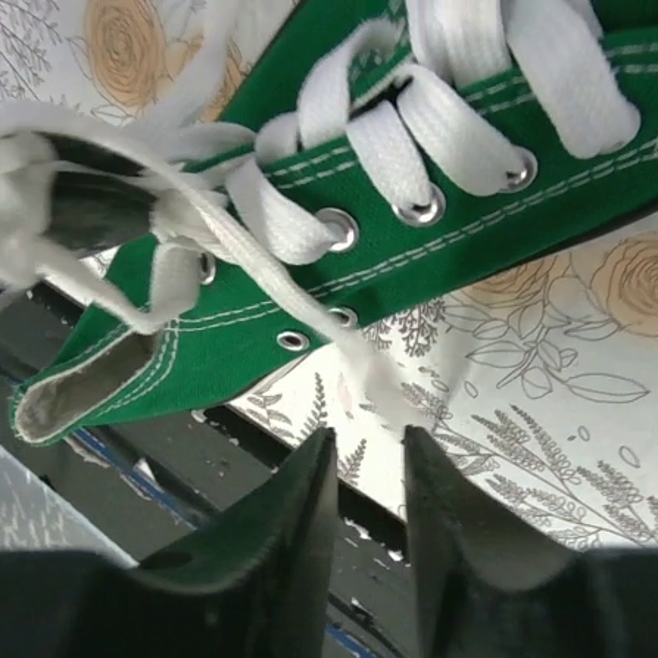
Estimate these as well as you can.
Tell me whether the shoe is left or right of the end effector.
Right.

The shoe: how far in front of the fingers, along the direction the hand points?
Around 0.015 m.

